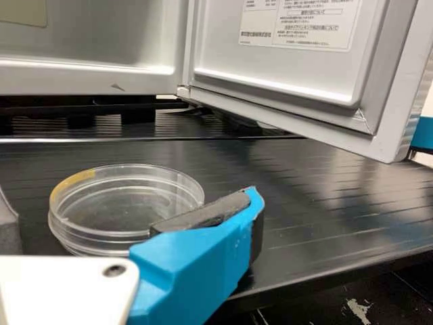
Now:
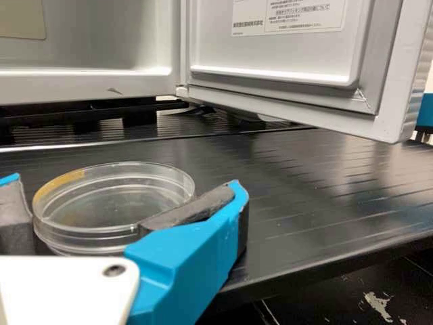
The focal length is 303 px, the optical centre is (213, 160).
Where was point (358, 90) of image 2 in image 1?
[359, 110]
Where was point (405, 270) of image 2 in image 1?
[386, 280]
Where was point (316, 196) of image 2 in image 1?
[314, 208]
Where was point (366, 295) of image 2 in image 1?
[348, 301]
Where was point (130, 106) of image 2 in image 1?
[130, 103]
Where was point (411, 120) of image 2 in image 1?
[406, 143]
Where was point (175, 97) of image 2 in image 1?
[175, 97]
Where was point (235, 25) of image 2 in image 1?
[243, 33]
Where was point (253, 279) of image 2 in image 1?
[260, 288]
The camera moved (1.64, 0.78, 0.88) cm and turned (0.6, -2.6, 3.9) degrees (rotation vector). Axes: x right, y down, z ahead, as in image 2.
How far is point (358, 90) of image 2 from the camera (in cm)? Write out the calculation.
In image 1: (359, 110)
Lens distortion: small
Corrected for the turn = (359, 110) rotated by (-0.6, 2.6, -3.9) degrees = (372, 102)
Parallax in x = 372 − 358 = 14 px
Pixels from centre = 372 − 213 = 159 px
Depth = (focal length × move right − pixels from centre × move ahead) / parallax = (303 × 1.64 − 159 × 0.88) / 14 = (496.92 − 139.92) / 14 = 357 / 14 = 25.5 cm
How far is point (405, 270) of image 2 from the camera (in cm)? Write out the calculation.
In image 1: (386, 280)
Lens distortion: small
Corrected for the turn = (386, 280) rotated by (-0.6, 2.6, -3.9) degrees = (414, 274)
Parallax in x = 414 − 405 = 9 px, too small to triangulate
Estimated depth ≈ 40.0 cm
